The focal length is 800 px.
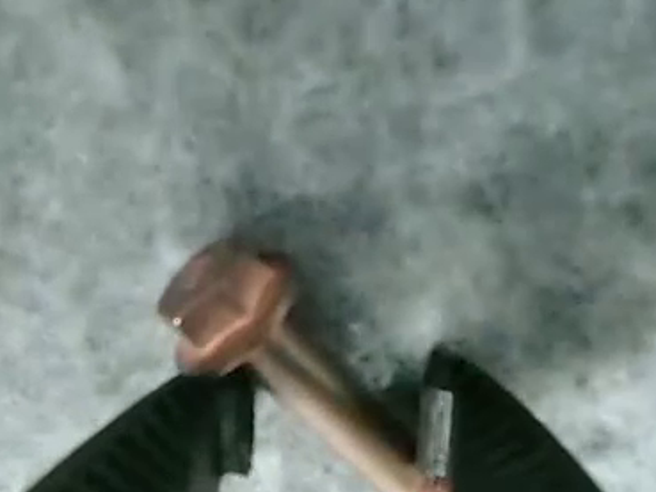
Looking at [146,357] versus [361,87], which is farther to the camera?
[146,357]

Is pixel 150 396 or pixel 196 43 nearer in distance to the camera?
pixel 196 43

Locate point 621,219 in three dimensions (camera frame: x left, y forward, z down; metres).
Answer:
(-0.034, 0.093, -0.003)

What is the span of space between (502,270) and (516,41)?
0.028m

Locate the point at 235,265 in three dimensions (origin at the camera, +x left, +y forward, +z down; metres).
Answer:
(0.011, 0.097, 0.002)

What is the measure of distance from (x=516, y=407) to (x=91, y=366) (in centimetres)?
5.7

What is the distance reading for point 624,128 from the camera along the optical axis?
0.087 metres

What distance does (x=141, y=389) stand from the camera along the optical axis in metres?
0.109

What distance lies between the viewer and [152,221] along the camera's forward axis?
9.7 centimetres

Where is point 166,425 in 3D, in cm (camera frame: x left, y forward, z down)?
(2.1, 10.3, 2.3)

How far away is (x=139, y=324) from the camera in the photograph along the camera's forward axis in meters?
0.105

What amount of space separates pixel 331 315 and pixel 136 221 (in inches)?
1.06

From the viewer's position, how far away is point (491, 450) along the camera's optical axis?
0.325 ft

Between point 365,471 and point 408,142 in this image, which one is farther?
point 365,471

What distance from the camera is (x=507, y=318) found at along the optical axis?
0.328 ft

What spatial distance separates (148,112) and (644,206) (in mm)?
57

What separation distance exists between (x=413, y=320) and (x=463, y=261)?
0.034ft

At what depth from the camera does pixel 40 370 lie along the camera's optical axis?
0.109m

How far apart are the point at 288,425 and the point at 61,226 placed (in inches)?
1.60

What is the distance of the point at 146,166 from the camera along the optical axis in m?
0.094

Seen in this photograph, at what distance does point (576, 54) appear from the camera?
0.084 metres
